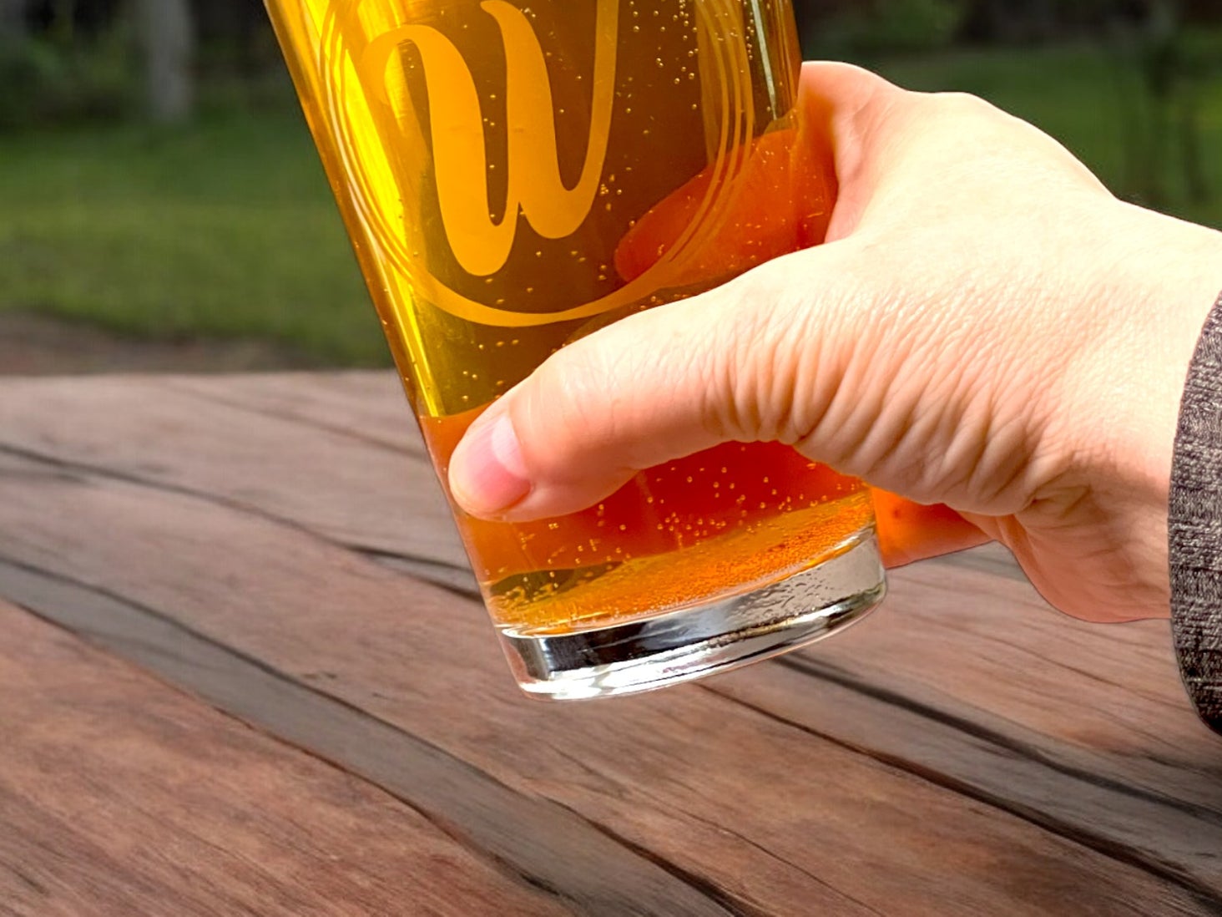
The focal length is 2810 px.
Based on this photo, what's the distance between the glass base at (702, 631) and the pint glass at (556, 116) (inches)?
3 in.
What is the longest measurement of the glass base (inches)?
2 in.
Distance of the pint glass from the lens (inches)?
17 in.
